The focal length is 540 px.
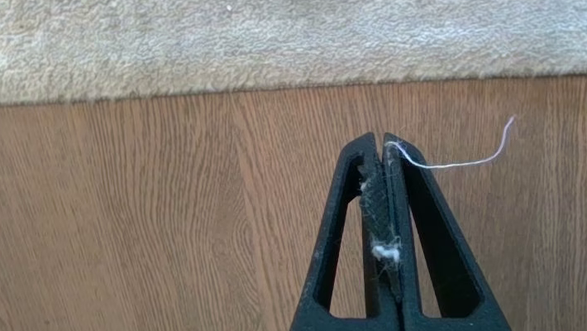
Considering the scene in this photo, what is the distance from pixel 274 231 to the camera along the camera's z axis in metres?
0.490

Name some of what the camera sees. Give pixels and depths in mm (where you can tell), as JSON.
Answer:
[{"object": "thin pale thread", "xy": [448, 165]}, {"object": "bare floor", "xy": [50, 247], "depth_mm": 529}]

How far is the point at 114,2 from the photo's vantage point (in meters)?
0.424

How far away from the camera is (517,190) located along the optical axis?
0.449 metres

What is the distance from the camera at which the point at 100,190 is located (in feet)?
1.631

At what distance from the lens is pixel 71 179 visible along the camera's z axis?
0.497 metres

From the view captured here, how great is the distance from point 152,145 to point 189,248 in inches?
4.12

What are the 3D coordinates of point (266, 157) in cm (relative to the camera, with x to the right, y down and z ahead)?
(-2.2, -0.6, 46.3)

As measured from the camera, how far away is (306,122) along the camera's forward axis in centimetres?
44.7

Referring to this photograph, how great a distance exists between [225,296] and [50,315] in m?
0.189

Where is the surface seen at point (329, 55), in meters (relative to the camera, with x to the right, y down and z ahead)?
(0.029, -0.084, 0.416)

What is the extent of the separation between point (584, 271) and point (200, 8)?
0.408 meters

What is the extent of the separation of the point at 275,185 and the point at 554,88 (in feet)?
0.799

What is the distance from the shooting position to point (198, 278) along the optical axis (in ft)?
1.707

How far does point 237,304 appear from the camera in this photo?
1.731 ft
